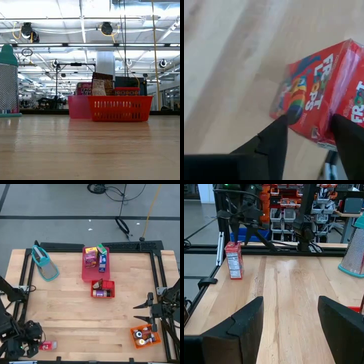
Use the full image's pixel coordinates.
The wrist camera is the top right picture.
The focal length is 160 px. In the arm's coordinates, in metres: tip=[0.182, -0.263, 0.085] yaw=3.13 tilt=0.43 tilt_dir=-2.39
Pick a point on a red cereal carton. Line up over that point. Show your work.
Red cereal carton: pixel (330, 90)
Spot straight below the gripper: (309, 120)
Gap right in the image ≈ 0.011 m
Gap up in the image ≈ 0.020 m
Image right, in the arm's axes = (cos(yaw), sin(yaw)) = (cos(3.13), sin(3.13)) = (-1.000, 0.012)
Image up, in the arm's axes = (-sin(yaw), cos(yaw)) = (-0.012, -1.000)
Move = gap right × image right + gap up × image up = 0.011 × (-1.000, 0.012) + 0.020 × (-0.012, -1.000) = (-0.011, -0.020) m
Target = tip + move = (0.182, -0.263) + (-0.011, -0.020) = (0.171, -0.283) m
Distance to move = √((-0.011)² + (-0.020)²) = 0.023 m
Lined up to begin with (within 0.02 m)? 0.023 ≥ 0.02, so no
